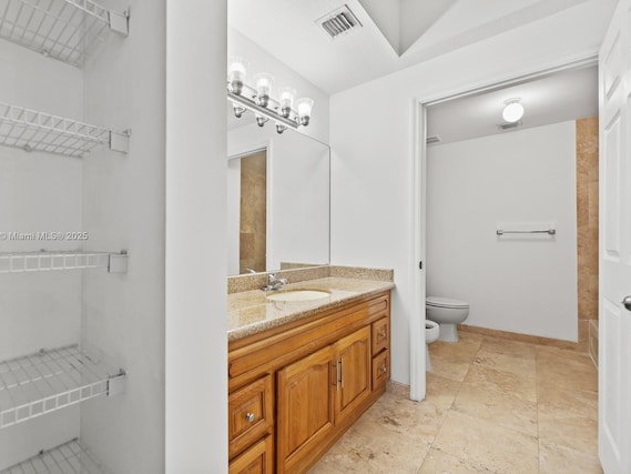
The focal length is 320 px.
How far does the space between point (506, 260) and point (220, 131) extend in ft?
11.6

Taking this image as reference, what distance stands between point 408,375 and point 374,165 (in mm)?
1474

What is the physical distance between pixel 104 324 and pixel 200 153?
581 mm

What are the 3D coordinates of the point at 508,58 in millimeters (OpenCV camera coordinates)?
(1091, -1014, 1873)

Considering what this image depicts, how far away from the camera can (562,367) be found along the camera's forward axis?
8.99 ft

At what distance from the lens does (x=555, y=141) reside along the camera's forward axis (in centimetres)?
325

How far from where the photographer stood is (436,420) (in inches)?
76.4

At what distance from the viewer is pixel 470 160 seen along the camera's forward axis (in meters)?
3.69

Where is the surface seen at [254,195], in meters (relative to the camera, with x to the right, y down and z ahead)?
(-0.40, -0.27, 2.05)

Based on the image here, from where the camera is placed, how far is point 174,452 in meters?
0.76

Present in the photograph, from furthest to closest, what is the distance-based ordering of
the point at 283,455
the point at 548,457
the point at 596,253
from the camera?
the point at 596,253 > the point at 548,457 > the point at 283,455

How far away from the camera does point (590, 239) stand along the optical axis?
3.12 m

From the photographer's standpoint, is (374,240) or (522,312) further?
(522,312)

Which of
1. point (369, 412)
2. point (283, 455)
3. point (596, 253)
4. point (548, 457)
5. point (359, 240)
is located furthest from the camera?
point (596, 253)

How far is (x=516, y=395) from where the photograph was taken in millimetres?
2253

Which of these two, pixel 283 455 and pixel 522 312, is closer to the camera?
pixel 283 455

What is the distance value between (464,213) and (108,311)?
3.68 m

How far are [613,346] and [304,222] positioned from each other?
1.74m

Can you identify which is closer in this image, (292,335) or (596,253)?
(292,335)

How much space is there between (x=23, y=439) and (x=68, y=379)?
0.22 meters

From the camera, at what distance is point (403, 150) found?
2.21 metres

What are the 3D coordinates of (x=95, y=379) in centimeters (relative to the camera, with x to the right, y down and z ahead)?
(-62, 40, 88)

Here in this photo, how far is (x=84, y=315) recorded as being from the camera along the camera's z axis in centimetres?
99
